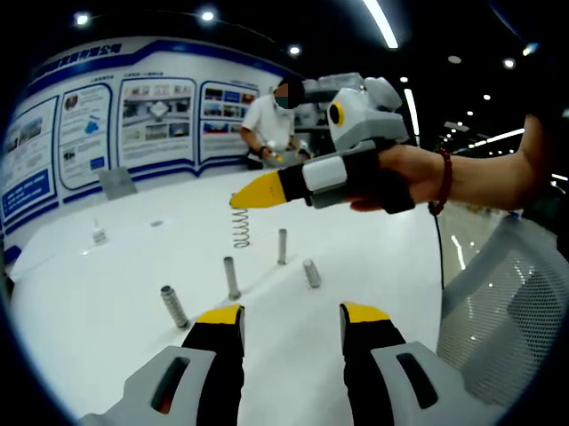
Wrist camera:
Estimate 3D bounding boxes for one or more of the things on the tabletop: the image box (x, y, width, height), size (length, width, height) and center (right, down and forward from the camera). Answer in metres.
metal cylinder: [161, 286, 28, 42]; [0.016, 0.008, 0.058]; [-0.111, 0.100, 0.151] m

